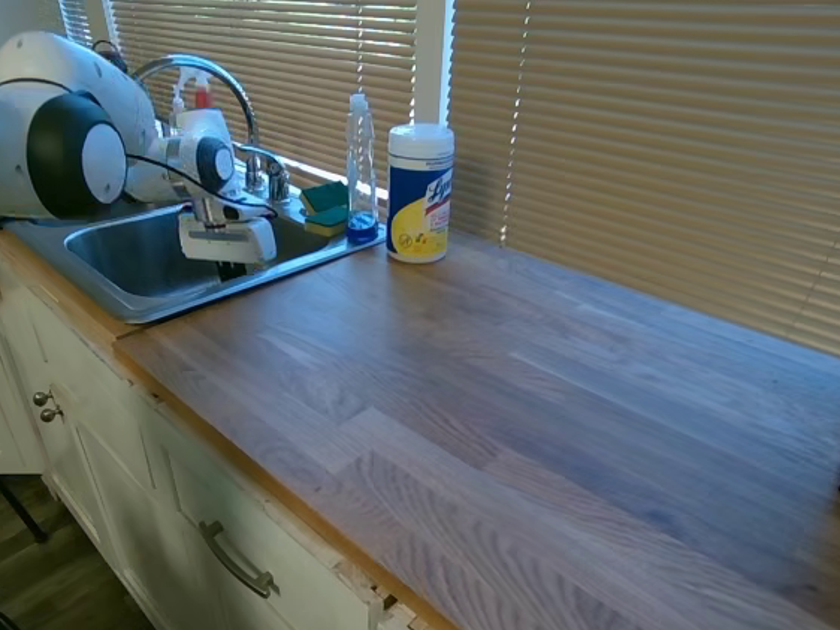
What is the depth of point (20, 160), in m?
0.481
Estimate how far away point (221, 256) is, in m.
1.049
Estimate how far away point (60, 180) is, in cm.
48.9
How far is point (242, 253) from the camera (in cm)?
102.0
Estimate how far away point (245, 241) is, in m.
1.005
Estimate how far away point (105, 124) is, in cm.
52.1
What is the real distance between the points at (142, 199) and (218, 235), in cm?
15.5
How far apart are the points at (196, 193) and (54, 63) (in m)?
0.349
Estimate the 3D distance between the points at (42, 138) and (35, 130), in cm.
0.8
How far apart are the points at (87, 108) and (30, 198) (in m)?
0.090
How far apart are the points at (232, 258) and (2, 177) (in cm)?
55.1
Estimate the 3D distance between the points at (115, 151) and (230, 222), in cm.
46.5
